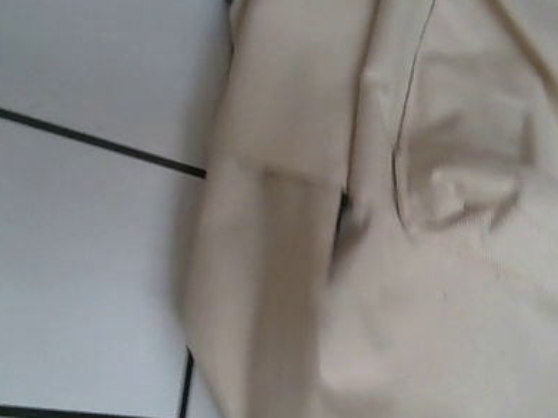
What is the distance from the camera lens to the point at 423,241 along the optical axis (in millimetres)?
240

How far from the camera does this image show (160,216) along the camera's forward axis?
8.78 inches

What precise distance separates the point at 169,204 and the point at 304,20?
0.098 m

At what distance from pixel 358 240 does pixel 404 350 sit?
49 mm

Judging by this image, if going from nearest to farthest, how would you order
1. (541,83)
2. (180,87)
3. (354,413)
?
1. (354,413)
2. (180,87)
3. (541,83)

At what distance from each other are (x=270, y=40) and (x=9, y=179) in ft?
0.381

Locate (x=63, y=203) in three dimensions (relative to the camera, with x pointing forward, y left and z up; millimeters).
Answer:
(207, 78, 2)

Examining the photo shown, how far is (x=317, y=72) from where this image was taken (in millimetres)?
245

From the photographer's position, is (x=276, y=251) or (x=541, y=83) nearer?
(x=276, y=251)

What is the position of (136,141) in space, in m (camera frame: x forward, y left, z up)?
(0.226, 0.056, 0.026)

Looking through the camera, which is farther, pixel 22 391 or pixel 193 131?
pixel 193 131

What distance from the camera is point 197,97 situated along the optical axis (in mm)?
244

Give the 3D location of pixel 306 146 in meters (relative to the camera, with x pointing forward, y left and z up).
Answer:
(0.234, -0.011, 0.025)

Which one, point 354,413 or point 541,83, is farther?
point 541,83

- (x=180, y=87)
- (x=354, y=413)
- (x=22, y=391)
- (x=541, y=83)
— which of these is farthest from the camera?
(x=541, y=83)

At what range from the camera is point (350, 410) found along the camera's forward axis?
0.692 ft

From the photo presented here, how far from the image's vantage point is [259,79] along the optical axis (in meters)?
0.238

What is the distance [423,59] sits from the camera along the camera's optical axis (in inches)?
10.27

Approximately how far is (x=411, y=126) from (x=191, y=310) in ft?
0.411

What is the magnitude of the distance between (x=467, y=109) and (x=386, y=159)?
5.4cm

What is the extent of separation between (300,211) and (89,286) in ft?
0.279

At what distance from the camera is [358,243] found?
231 millimetres

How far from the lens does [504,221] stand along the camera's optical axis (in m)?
0.245
